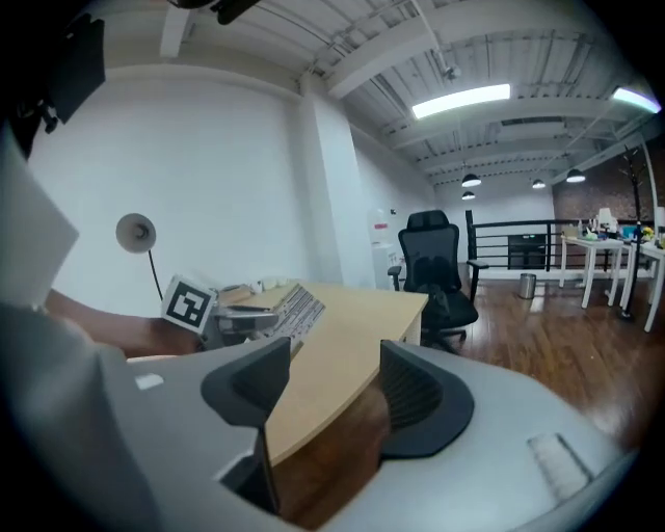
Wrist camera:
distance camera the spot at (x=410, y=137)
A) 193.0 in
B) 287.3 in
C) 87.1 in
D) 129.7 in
C
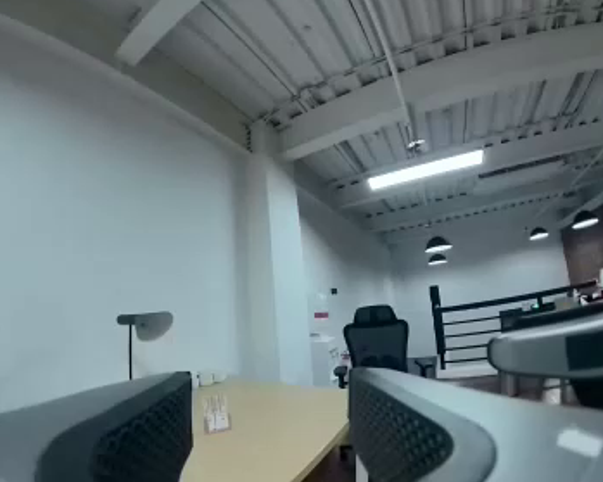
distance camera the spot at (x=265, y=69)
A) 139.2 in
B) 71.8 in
B
